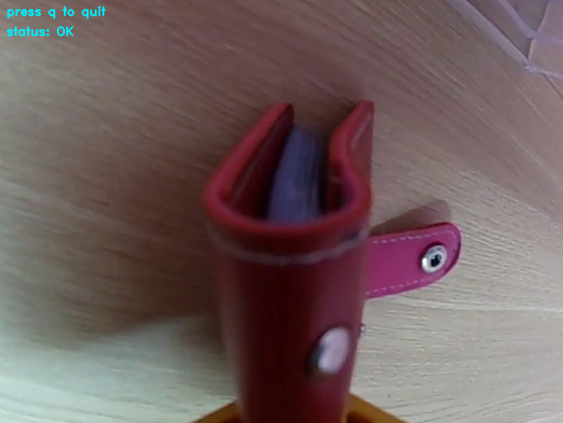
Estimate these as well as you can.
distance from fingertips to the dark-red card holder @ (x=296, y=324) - 6 centimetres
